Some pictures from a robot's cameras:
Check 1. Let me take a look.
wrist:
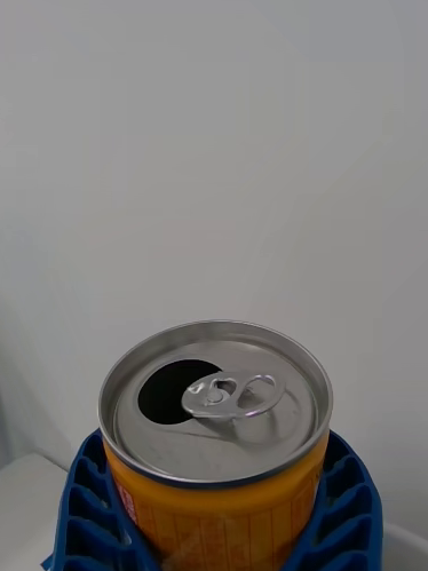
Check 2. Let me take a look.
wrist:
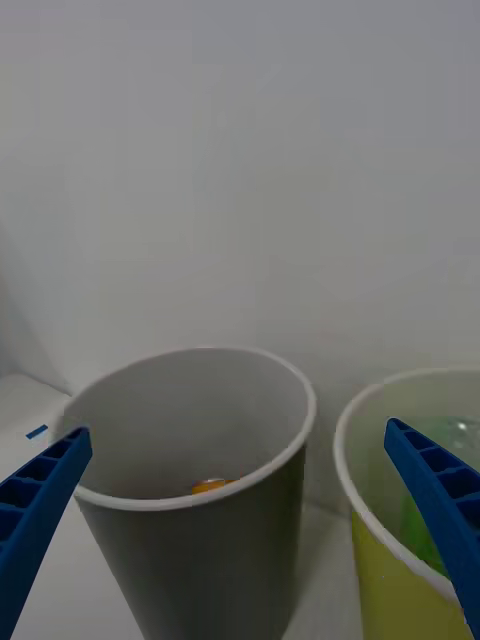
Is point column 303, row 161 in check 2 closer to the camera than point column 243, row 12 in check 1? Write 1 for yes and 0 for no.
0
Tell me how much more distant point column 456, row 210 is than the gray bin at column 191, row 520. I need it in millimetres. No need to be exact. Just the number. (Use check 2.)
45
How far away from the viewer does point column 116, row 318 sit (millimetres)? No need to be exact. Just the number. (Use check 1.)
412
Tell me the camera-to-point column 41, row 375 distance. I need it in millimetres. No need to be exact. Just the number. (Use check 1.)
598
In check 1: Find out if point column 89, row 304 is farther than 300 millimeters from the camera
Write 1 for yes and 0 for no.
1
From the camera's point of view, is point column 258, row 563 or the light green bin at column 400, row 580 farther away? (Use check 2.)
point column 258, row 563
